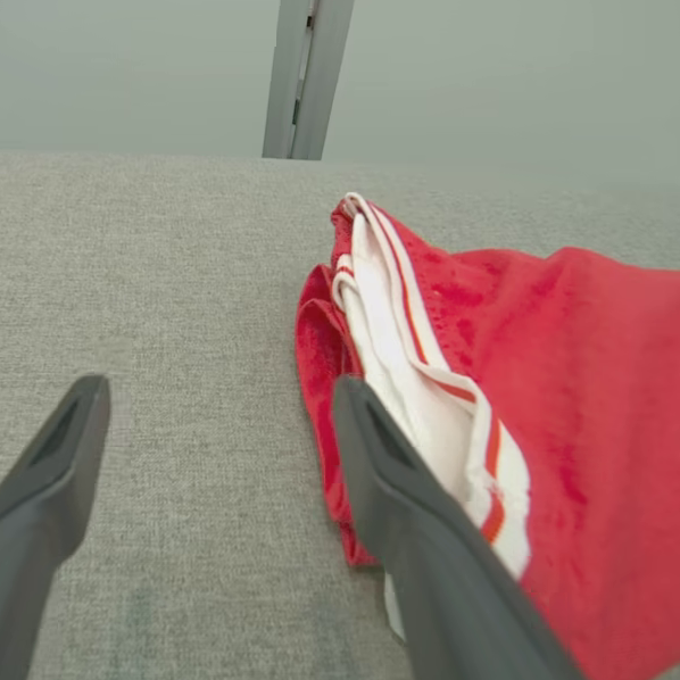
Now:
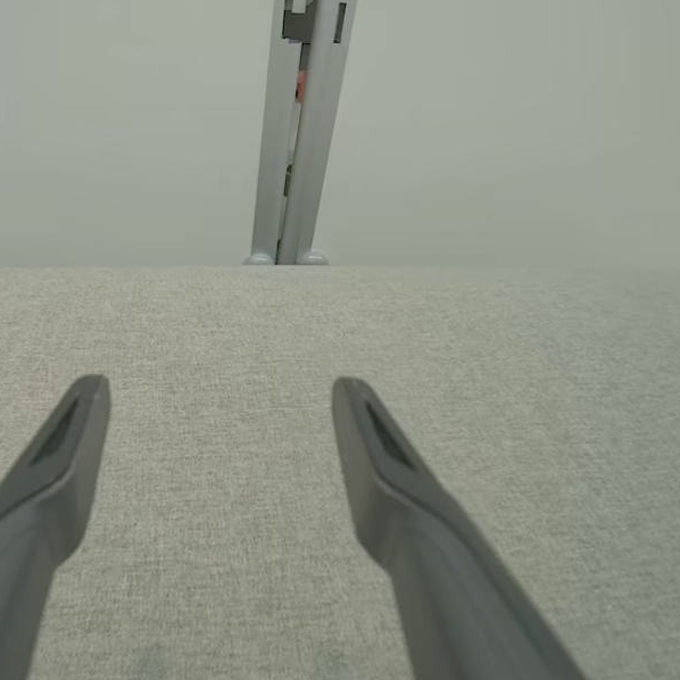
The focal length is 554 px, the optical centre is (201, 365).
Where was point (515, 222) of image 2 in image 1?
[517, 159]
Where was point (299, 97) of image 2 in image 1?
[311, 24]
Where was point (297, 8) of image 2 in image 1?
out of view
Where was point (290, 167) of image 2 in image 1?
[300, 91]
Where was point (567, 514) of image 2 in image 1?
hidden
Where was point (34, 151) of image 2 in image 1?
[53, 62]
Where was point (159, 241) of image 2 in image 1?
[170, 160]
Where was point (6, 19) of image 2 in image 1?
out of view
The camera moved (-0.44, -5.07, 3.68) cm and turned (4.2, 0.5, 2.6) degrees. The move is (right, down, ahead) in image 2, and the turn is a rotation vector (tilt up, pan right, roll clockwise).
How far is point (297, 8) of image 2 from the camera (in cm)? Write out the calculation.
Same point in image 1: out of view, so can't triangulate
Depth by eye ≈ 51.6 cm
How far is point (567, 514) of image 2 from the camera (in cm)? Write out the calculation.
Same point in image 1: hidden, so can't triangulate
Depth by eye ≈ 19.6 cm
